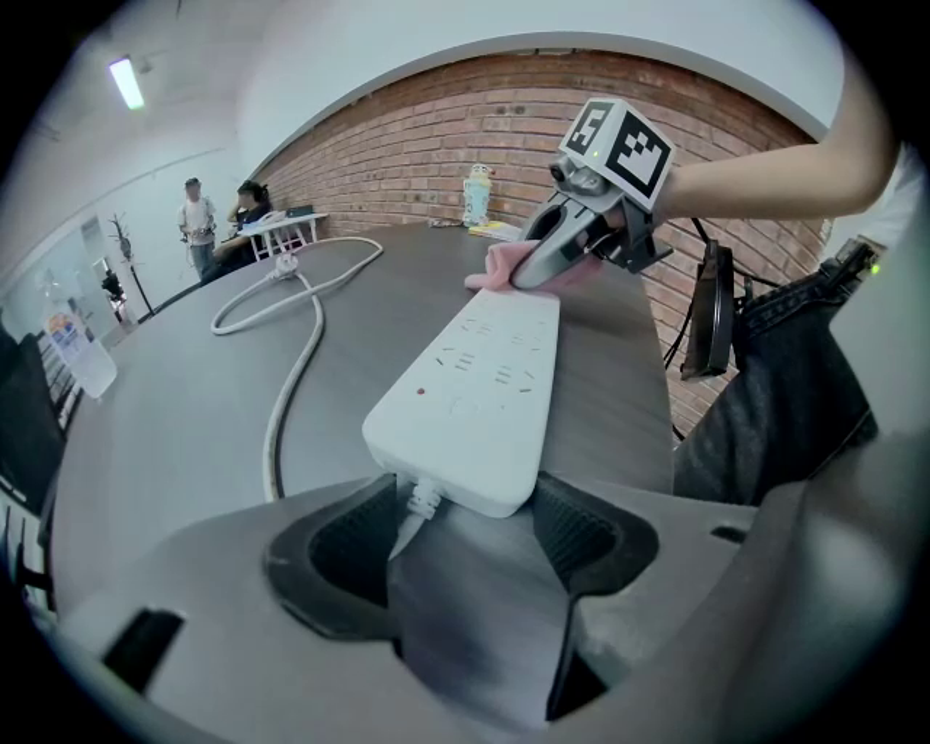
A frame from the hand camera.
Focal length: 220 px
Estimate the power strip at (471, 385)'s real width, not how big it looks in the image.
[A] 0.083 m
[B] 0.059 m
A
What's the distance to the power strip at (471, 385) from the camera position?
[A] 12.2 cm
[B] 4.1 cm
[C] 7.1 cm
A
